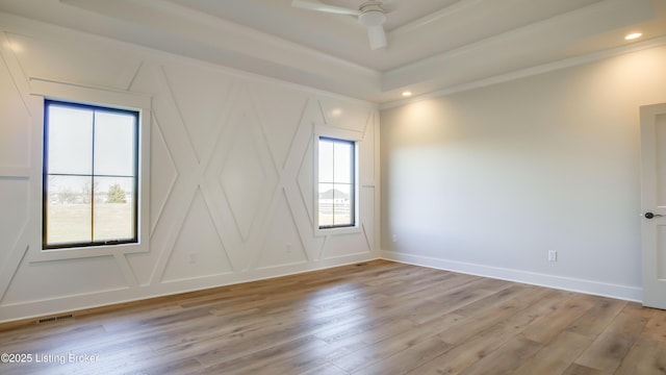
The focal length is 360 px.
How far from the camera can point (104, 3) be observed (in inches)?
129

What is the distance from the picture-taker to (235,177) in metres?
4.71

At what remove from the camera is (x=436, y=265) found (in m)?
5.68

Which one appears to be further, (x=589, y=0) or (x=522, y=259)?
(x=522, y=259)

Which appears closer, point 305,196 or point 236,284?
point 236,284

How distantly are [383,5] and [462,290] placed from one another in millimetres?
3426

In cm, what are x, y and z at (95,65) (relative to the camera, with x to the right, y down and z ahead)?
(-245, -126, 370)

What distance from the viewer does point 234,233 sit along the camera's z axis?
4.69 meters

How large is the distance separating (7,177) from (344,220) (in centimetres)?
434

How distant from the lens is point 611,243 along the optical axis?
13.3ft

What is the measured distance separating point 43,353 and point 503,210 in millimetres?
5098

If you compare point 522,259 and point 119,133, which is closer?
point 119,133

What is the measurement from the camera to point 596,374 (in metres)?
2.33

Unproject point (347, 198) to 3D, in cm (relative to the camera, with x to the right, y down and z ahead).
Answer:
(24, 19, 624)

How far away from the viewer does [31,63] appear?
339 cm

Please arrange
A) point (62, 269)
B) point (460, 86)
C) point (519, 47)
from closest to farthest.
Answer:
point (62, 269) < point (519, 47) < point (460, 86)

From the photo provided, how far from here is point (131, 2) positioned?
342 centimetres

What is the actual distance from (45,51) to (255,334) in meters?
3.34

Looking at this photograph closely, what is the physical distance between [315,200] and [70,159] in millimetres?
3119

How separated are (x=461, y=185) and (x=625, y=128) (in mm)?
2042

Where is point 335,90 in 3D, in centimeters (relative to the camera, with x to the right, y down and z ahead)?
(4, -152, 562)

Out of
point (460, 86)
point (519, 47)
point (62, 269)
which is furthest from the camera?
point (460, 86)

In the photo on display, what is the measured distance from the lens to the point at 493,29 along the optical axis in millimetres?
4176
